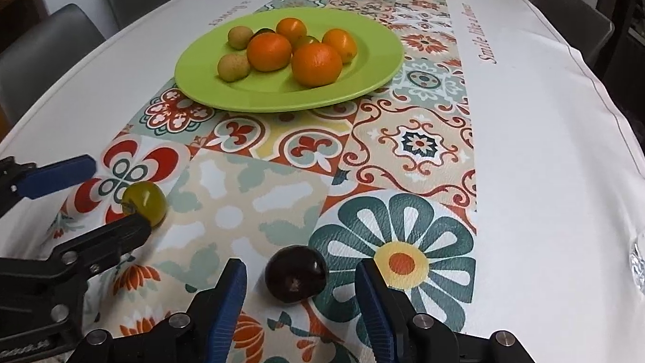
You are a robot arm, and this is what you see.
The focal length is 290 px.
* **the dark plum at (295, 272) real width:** 2.8 centimeters.
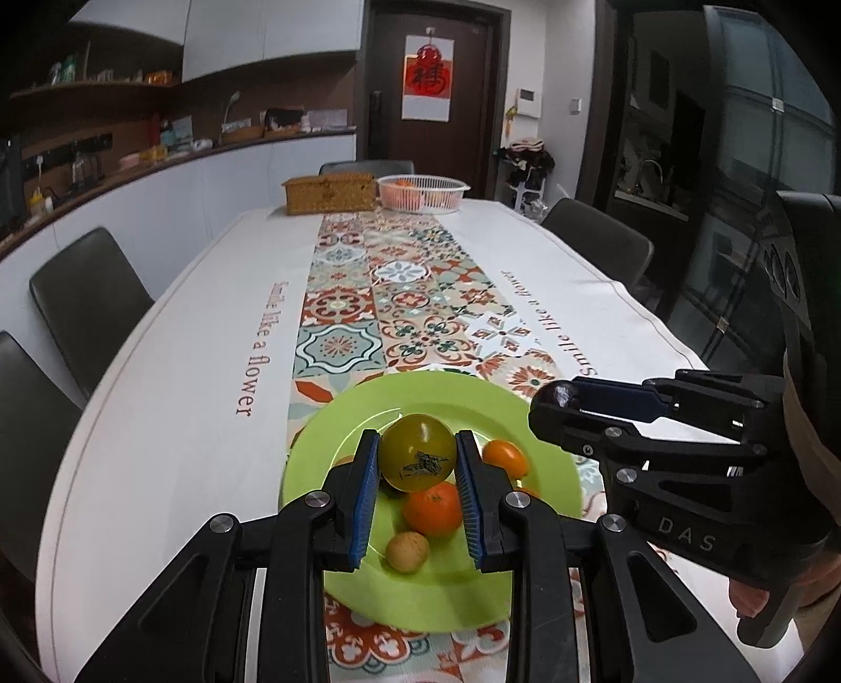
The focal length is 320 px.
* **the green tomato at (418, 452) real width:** 2.6 centimeters.
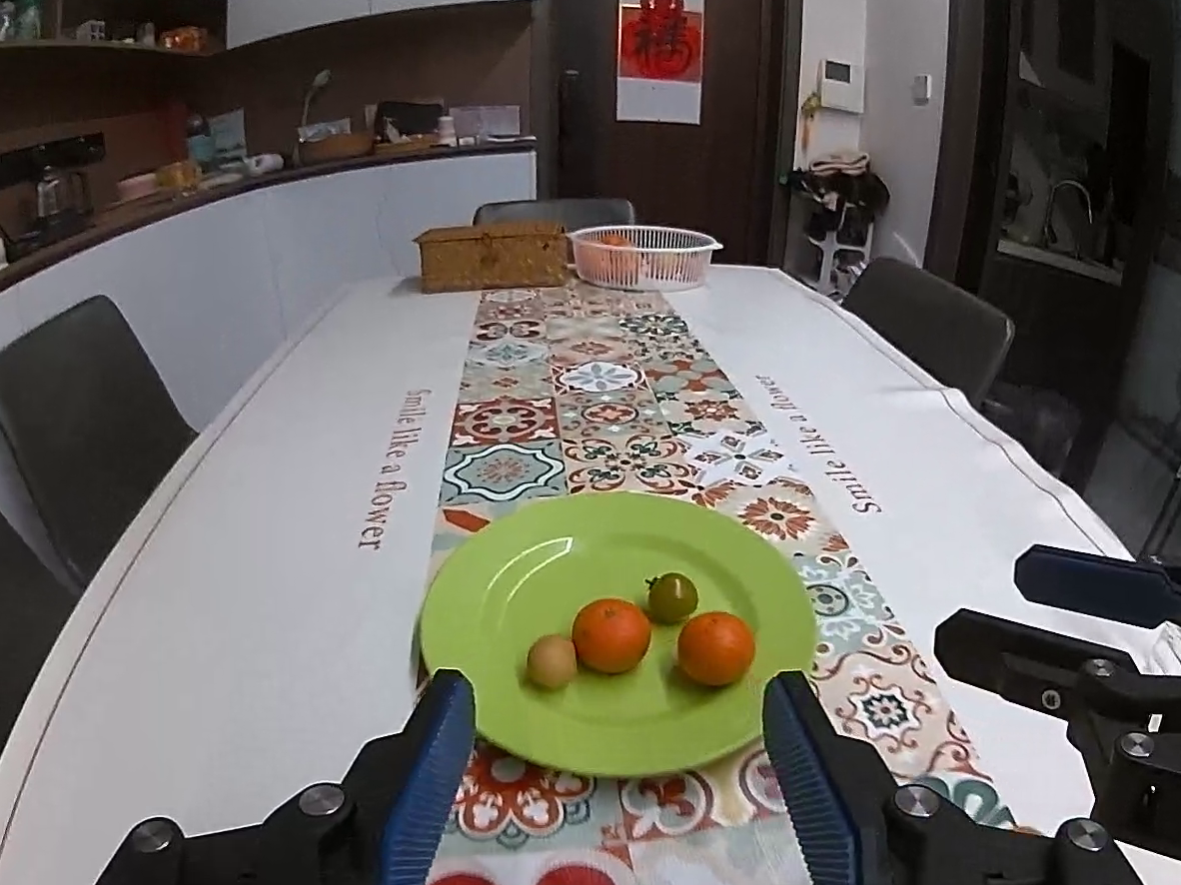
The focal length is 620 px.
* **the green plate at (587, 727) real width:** 21.4 centimeters.
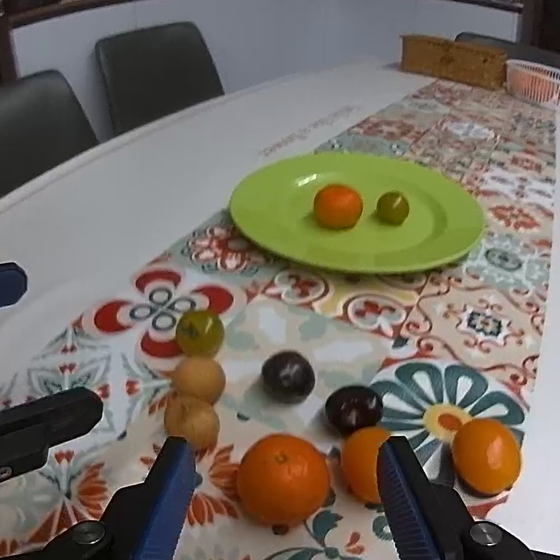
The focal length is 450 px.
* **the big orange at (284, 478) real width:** 3.9 centimeters.
